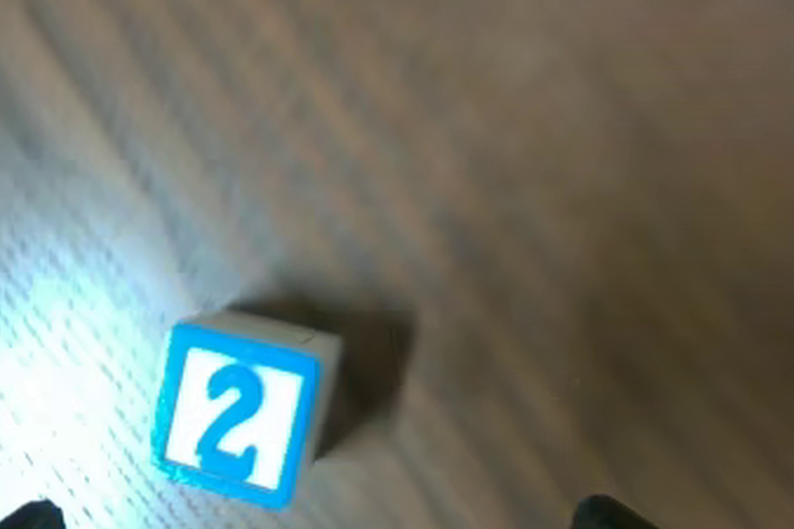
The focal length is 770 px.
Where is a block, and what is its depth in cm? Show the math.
Location: (250, 365)
Opposite edges: (162, 387), (322, 427)
Size in pixels = √((322 - 162)² + (427 - 387)²) = 165 px
Physical size ≈ 3.1 cm
Depth = focal length · physical size / size in pixels = 770 · 3.1 / 165 = 14.5 cm
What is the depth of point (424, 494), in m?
0.167
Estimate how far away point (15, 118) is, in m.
0.179
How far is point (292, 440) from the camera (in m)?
0.141
